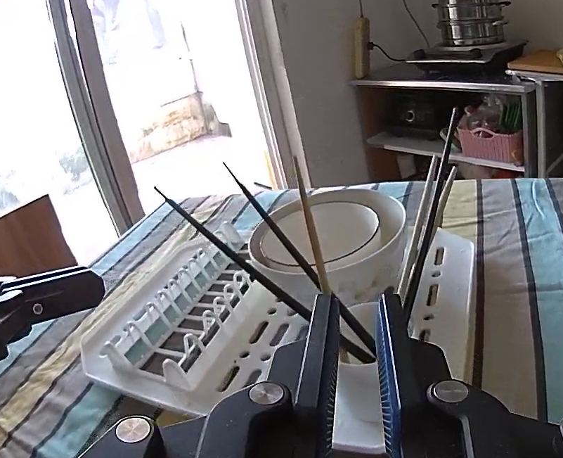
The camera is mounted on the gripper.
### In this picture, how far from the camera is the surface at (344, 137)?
1.66m

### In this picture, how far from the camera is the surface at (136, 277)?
0.59m

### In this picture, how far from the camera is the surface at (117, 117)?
1.26m

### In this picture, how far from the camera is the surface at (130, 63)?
2.79m

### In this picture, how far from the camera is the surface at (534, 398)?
0.27m

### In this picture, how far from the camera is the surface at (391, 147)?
1.62m

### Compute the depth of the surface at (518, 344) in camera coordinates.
0.32m

